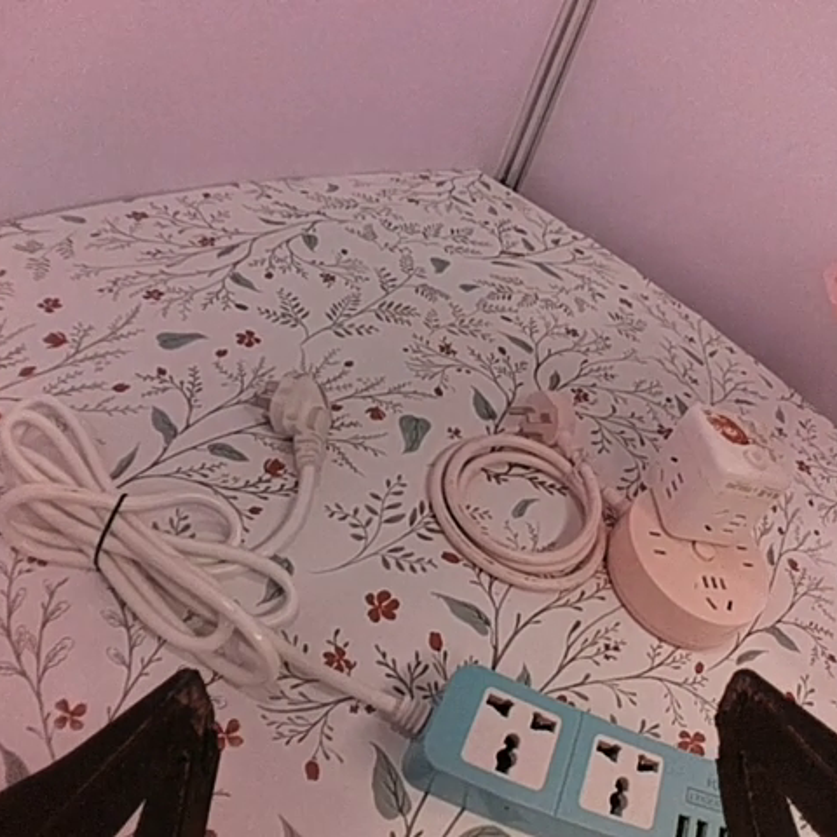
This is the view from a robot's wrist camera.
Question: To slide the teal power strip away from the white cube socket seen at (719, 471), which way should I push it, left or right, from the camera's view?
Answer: Left.

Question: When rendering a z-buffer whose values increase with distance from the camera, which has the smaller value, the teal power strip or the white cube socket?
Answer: The teal power strip.

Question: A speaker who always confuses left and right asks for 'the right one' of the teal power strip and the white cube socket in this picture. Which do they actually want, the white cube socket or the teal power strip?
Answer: The teal power strip.

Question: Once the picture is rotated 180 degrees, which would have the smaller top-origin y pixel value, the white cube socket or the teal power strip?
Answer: The teal power strip.

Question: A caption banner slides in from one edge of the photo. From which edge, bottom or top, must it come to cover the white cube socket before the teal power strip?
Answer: Top.

